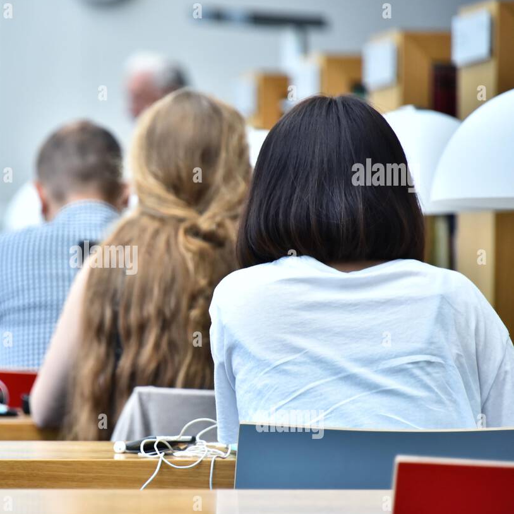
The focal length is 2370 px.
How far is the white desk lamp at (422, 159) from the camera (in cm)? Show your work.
Endpoints: (401, 107), (444, 213)
Real span ≈ 18.6 cm
Span in the image = √((444 - 401)² + (213 - 107)²) = 114 px
Distance = focal length · real span / span in the image = 2370 · 18.6 / 114 = 386.7 cm
